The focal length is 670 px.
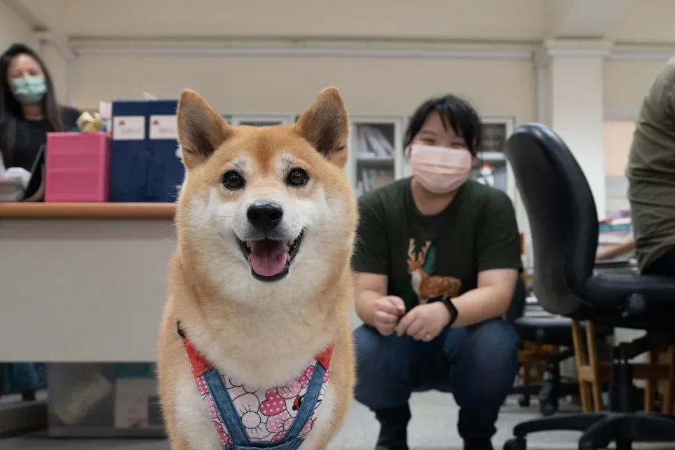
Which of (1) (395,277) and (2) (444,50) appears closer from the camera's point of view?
(1) (395,277)

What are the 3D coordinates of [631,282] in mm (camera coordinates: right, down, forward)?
(849, 167, 1865)

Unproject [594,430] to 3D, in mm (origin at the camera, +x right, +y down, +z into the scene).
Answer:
(787, 628, 1942)

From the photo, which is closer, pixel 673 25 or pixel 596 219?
pixel 596 219

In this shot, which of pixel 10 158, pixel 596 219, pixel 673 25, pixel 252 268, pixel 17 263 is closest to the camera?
pixel 252 268

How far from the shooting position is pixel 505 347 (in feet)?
6.39

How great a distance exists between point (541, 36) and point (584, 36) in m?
0.45

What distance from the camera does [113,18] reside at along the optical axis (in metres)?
7.07

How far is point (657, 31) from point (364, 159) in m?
3.16

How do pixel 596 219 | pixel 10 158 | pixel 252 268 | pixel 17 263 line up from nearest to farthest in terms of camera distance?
pixel 252 268, pixel 596 219, pixel 17 263, pixel 10 158

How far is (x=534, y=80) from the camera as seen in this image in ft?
22.6

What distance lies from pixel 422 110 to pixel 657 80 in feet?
2.40

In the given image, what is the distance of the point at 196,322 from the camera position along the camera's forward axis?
37.4 inches

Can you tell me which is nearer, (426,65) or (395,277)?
(395,277)

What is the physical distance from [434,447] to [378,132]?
479cm

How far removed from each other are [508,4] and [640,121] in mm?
5162

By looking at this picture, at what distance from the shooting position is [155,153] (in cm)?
270

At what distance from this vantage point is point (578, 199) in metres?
1.91

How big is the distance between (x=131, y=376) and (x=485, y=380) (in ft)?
5.30

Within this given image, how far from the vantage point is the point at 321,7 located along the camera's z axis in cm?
704

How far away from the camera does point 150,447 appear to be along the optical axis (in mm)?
2555

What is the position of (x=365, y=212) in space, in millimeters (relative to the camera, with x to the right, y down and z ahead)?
(92, -33, 2085)

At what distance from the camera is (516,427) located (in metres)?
2.30
